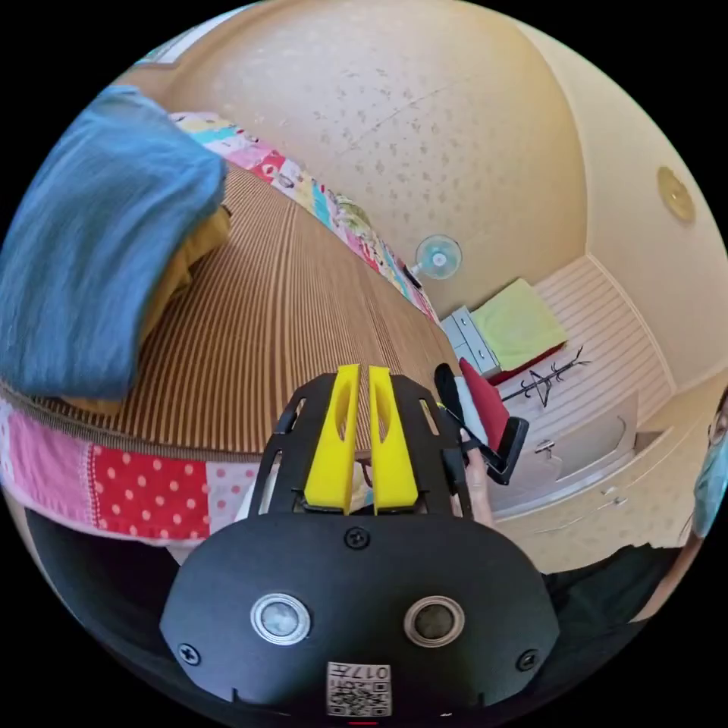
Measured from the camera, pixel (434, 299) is 9.1 feet away.
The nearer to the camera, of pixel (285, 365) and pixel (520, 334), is pixel (285, 365).
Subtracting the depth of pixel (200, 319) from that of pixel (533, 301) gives 7.1 feet.
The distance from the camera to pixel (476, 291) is 9.1 feet.
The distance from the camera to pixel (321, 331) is 1.7 feet.
